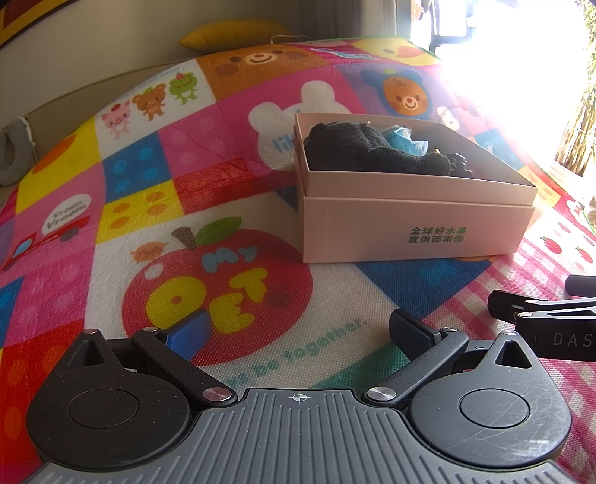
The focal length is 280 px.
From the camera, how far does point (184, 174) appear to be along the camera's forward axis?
326 mm

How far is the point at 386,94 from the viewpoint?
380 millimetres

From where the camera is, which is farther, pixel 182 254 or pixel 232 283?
pixel 182 254

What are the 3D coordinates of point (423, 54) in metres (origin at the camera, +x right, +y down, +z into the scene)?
(0.295, -0.453, 0.498)

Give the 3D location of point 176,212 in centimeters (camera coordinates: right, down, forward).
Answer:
(-12.2, -3.3, 25.9)

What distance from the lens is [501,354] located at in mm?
68

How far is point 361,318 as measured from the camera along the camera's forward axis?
0.159 meters

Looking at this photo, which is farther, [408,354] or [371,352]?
[371,352]

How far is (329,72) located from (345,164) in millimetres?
298

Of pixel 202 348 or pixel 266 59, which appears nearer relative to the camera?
pixel 202 348

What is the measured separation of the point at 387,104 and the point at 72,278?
0.461 metres

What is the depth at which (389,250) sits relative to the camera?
19.0 cm

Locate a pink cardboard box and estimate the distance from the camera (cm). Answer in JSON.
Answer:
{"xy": [409, 227], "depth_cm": 17.8}

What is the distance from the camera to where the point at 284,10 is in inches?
34.64

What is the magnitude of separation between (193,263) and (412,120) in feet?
1.013

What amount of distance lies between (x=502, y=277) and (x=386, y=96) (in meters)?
0.330

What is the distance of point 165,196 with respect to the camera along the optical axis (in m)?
0.289

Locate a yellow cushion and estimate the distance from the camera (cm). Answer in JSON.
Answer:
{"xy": [231, 33], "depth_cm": 73.3}

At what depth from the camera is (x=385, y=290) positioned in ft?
0.579
